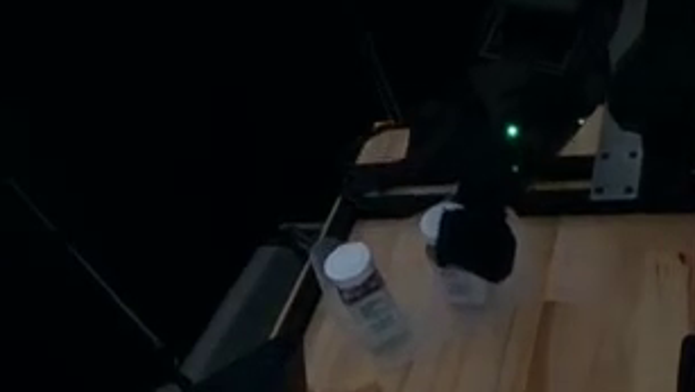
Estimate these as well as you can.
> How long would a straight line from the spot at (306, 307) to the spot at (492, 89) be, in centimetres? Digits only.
40.1
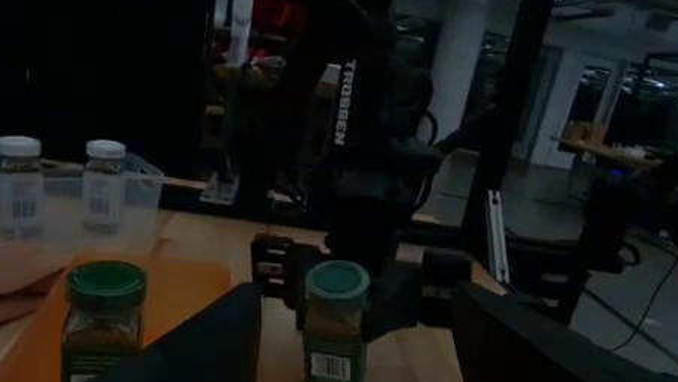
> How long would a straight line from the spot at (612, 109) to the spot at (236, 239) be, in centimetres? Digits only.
482.0
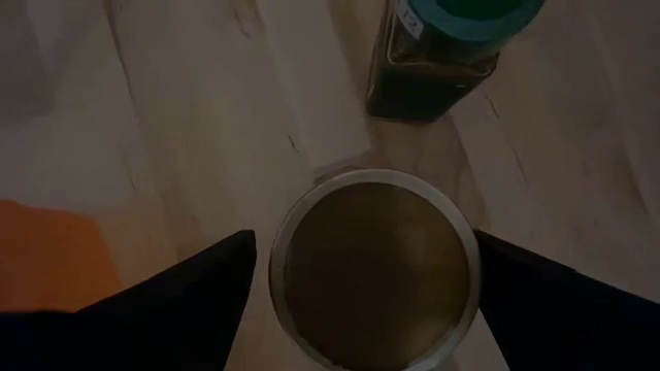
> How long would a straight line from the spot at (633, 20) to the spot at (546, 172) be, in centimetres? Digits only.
11.0
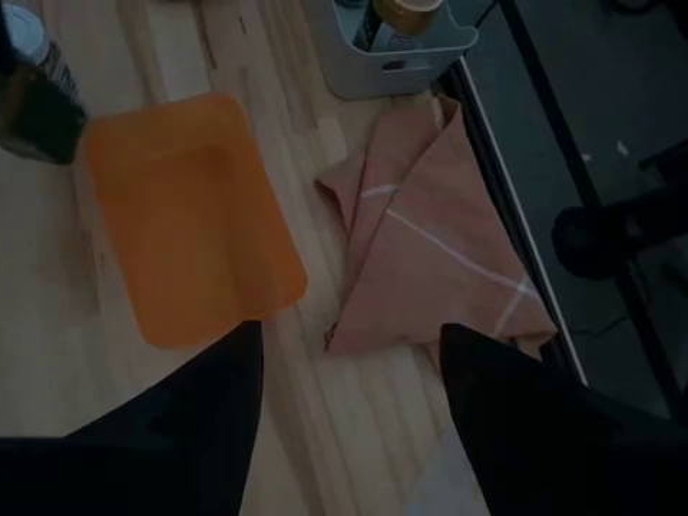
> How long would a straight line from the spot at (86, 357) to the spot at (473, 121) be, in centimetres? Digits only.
43.1
